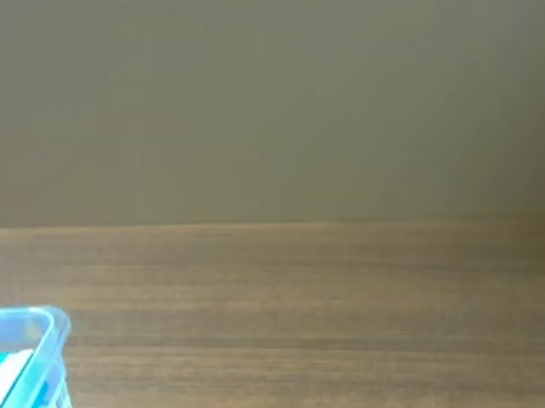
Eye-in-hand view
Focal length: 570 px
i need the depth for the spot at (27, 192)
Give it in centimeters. 65.4 centimeters.
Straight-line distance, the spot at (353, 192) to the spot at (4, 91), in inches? Estimated: 14.9 inches.
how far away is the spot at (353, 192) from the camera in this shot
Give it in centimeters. Around 61.4 centimeters.
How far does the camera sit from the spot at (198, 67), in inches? Around 22.7 inches.
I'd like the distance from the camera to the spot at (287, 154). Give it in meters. It's roughly 0.603 meters from the lens.
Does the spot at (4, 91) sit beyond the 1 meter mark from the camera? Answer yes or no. No.
